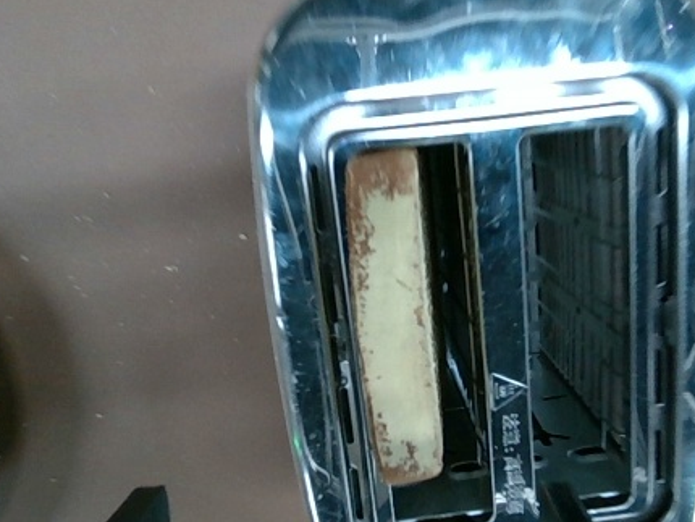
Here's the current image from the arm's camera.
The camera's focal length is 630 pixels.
- the toast located at (x=393, y=315) distance from viewpoint (cm): 20.5
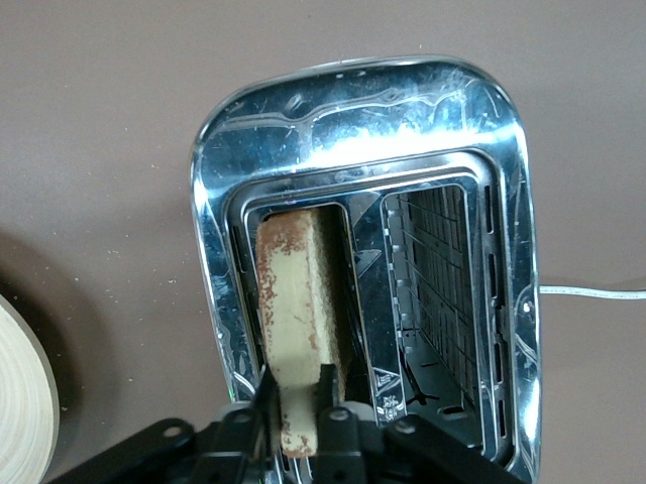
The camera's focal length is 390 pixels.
- the silver toaster located at (x=353, y=111) distance from viewpoint (cm): 15.5
